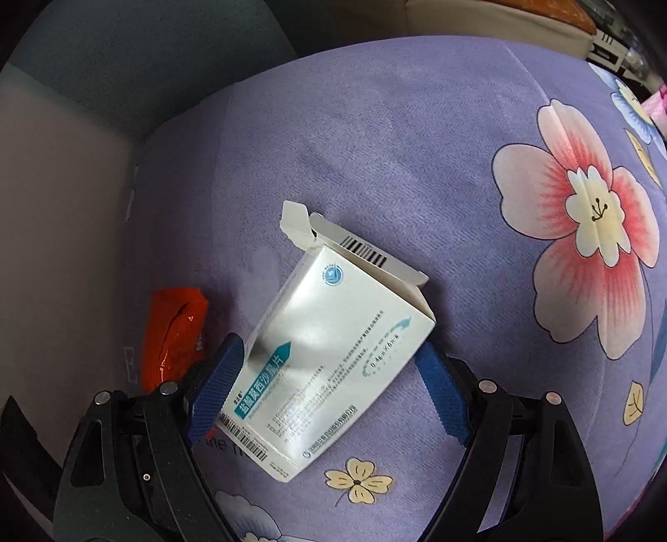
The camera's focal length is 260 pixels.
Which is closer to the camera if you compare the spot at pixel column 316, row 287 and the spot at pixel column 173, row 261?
The spot at pixel column 316, row 287
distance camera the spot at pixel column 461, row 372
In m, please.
0.081 m
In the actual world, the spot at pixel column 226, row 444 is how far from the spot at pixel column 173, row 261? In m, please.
0.139 m
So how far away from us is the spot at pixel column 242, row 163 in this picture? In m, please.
0.156 m
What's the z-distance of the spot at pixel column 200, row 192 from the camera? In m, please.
0.164 m
